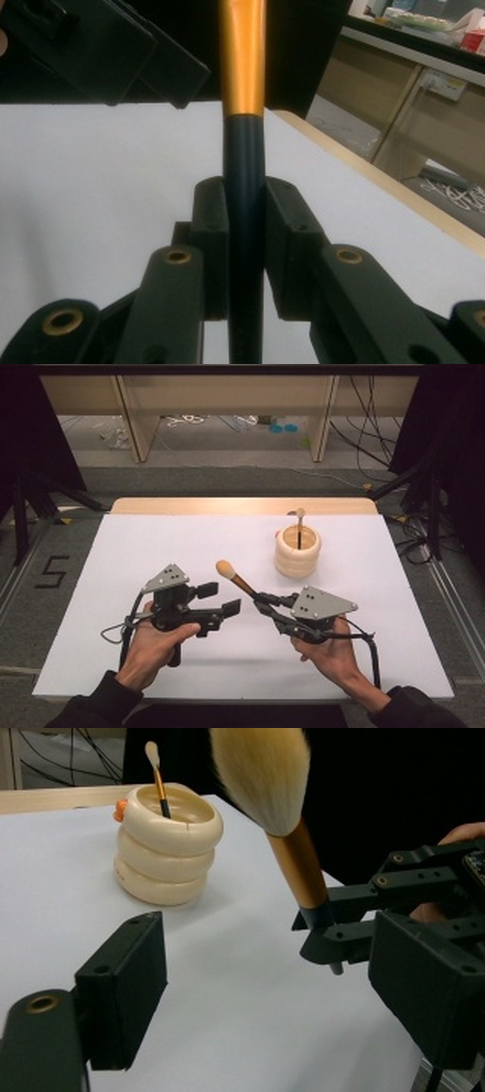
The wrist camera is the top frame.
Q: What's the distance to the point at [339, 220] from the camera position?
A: 15.1 inches
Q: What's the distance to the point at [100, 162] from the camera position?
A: 14.0 inches
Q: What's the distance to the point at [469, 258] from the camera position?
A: 15.3 inches
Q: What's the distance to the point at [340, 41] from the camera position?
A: 71.8 inches
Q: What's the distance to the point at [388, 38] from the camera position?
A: 46.5 inches
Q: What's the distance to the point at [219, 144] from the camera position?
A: 18.2 inches
